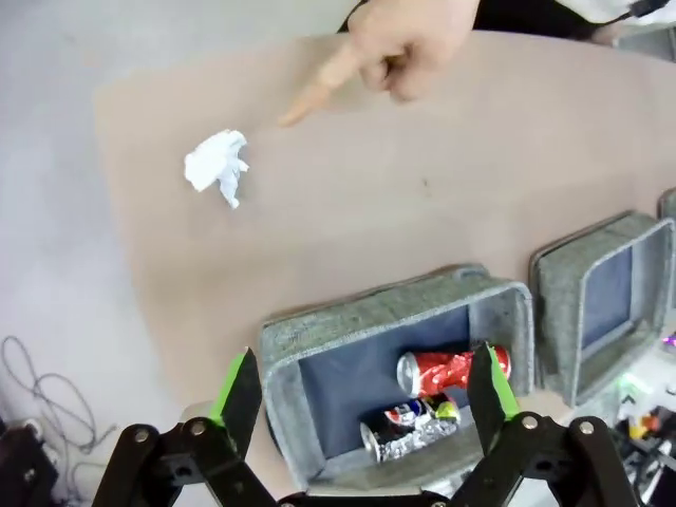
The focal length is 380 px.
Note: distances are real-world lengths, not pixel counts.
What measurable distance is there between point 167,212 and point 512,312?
0.376 meters

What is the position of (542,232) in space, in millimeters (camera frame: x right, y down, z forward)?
(263, -34, 457)

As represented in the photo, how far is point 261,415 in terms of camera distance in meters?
0.401

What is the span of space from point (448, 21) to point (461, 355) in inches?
13.02

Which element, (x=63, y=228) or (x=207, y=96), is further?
(x=63, y=228)

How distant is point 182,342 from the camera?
0.363 meters

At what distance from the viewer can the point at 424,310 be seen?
0.337 metres

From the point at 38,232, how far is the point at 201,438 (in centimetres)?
138.8

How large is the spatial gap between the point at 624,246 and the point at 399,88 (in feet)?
1.143

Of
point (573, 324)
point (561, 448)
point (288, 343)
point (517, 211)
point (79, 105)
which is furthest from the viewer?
point (79, 105)

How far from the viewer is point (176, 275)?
351 mm

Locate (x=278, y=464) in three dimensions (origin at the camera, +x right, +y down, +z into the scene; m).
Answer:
(-0.078, 0.250, 0.417)

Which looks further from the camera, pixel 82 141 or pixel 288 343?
pixel 82 141

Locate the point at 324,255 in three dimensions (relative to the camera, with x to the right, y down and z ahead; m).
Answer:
(-0.018, -0.004, 0.387)

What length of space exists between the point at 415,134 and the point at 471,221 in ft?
0.391

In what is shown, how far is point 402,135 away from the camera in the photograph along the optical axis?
1.266 feet

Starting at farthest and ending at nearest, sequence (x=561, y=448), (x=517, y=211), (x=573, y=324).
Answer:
(x=517, y=211) > (x=573, y=324) > (x=561, y=448)

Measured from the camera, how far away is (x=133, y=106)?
312 mm

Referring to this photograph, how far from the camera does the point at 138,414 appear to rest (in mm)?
1221

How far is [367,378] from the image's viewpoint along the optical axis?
16.52 inches

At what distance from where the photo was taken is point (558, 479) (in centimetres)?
8.4

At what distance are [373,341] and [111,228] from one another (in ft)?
3.502

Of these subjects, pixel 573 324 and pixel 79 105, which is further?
pixel 79 105
